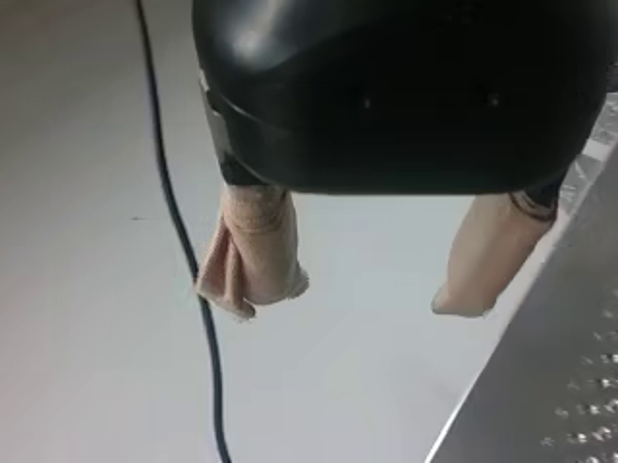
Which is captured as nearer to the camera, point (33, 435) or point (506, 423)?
point (506, 423)

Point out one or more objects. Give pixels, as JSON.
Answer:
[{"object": "thin dark cable", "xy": [184, 240]}]

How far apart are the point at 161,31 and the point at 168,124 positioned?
0.449 metres

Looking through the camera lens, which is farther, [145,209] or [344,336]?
[145,209]

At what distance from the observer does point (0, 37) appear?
191.4 centimetres

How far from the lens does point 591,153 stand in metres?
0.482

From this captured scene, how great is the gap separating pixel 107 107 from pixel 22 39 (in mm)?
489

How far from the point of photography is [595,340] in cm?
35.6

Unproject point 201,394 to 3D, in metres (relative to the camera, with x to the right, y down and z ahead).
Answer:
(-0.196, 0.299, 1.082)

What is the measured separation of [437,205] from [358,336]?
36.3cm

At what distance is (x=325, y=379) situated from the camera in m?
1.020

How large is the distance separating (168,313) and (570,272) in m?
0.933

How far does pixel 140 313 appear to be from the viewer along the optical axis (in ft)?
3.922

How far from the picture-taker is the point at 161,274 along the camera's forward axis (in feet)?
4.120

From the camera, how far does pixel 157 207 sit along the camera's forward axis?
1386 mm

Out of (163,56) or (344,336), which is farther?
(163,56)

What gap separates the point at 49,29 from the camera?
1.926 metres

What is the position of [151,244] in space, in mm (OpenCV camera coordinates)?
(-345, 28, 1313)
